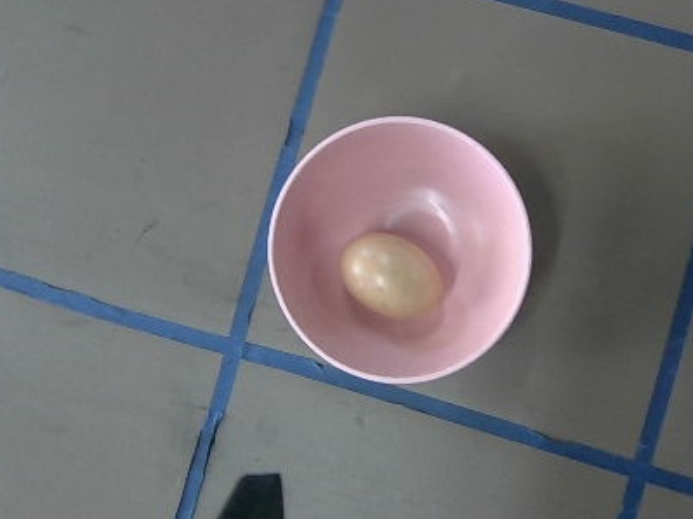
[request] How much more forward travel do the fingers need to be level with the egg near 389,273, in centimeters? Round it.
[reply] Around 27 cm to go.
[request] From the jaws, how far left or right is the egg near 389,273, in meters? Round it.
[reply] Maybe 0.05 m left.
